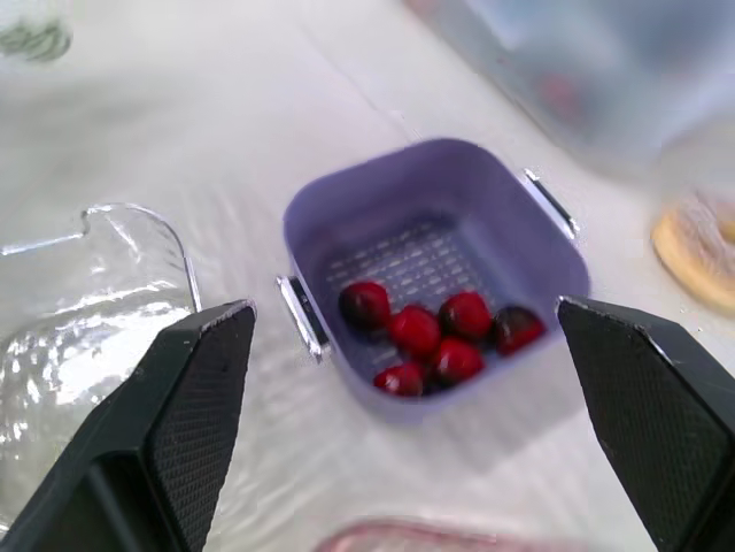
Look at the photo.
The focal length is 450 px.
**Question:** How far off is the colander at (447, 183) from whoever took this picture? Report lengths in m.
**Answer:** 0.316 m

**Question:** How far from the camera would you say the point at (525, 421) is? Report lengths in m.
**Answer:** 0.260 m

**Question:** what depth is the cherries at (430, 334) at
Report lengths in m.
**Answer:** 0.264 m

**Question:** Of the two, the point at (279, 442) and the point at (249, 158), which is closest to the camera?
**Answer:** the point at (279, 442)

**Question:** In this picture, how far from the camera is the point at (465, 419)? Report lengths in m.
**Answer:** 0.258 m

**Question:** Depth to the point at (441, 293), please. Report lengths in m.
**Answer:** 0.297 m

